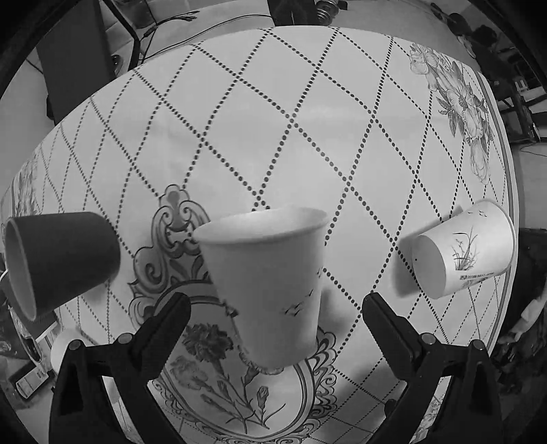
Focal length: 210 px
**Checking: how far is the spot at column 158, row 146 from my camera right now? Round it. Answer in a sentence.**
The spot at column 158, row 146 sits about 0.15 m away.

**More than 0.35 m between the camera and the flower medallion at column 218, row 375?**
no

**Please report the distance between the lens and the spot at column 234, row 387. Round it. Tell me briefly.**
Close to 0.18 m.

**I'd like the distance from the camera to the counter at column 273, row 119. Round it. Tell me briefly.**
0.14 m, roughly.

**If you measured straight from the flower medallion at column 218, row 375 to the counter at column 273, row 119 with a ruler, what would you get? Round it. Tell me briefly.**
approx 0.24 m

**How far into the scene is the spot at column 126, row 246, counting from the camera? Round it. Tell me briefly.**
Depth: 0.16 m.

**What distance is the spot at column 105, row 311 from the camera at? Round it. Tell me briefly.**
Looks like 0.17 m.

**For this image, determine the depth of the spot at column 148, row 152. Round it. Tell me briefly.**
0.15 m or so.

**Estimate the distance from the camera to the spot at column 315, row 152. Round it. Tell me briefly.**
0.15 m.

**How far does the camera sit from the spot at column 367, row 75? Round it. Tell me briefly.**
0.14 m or so.

